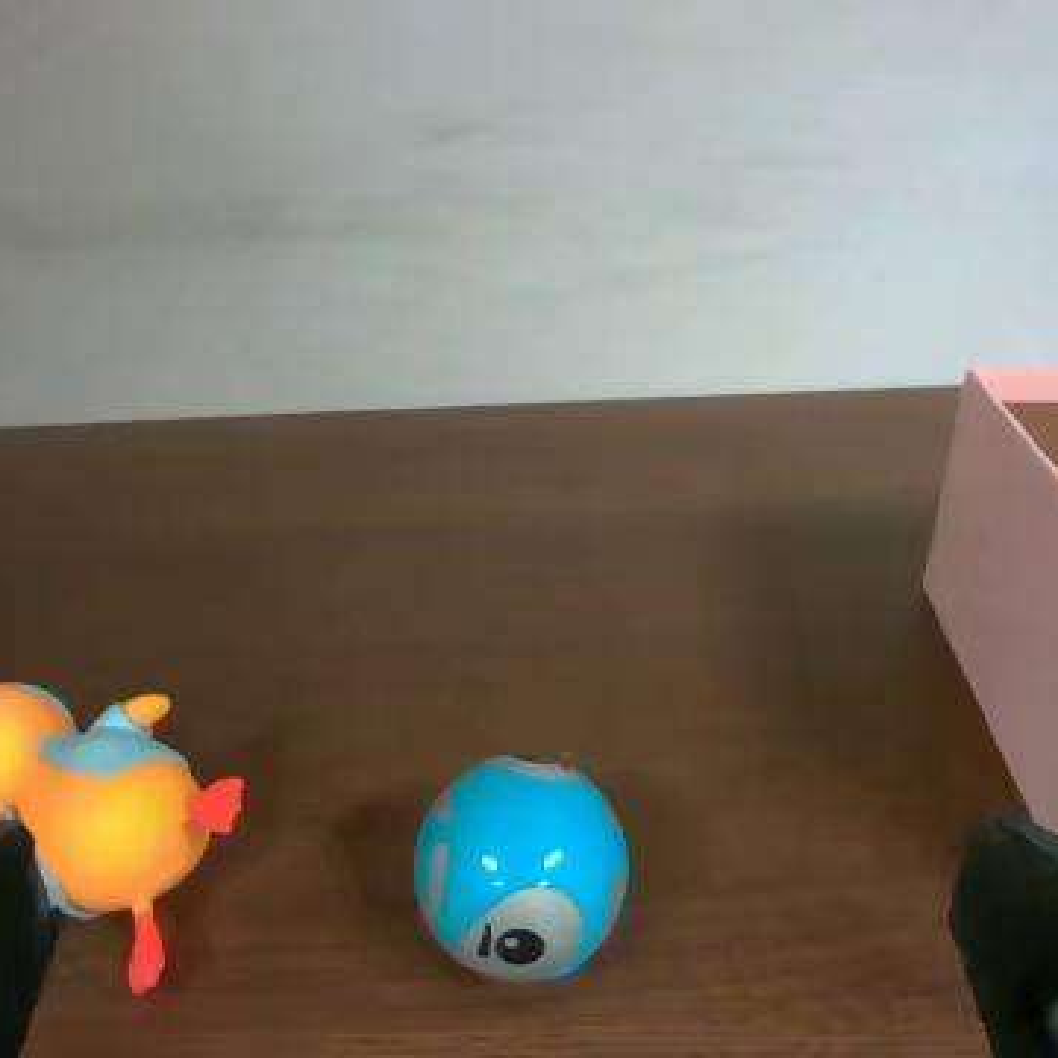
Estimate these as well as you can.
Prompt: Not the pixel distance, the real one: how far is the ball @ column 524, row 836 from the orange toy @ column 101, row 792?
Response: ~124 mm.

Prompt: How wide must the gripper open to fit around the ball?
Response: ~56 mm.

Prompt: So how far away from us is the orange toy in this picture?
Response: ~273 mm.

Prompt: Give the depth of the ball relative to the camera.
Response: ~244 mm.

